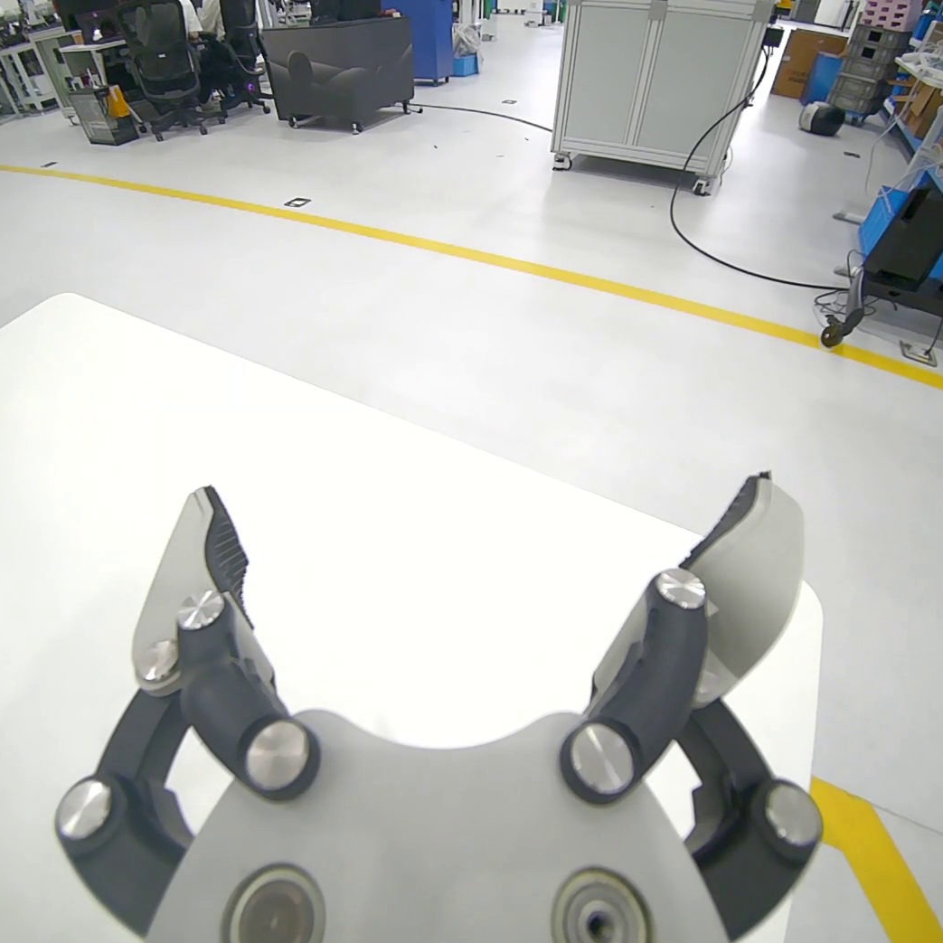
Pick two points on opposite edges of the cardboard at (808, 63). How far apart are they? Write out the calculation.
True span ≈ 58.0 cm
Endpoints: (799, 97), (818, 32)
Span in the image = √((818 - 799)² + (97 - 32)²) = 68 px
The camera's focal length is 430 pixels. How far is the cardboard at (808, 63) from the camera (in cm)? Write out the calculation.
Depth = focal length · true span / span in the image = 430 · 58.0 / 68 = 366.8 cm
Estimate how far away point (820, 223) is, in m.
2.133
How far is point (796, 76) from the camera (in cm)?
393.3
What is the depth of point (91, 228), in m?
2.040
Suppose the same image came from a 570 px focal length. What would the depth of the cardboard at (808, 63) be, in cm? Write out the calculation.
Depth = focal length · true span / span in the image = 570 · 58.0 / 68 = 486.2 cm
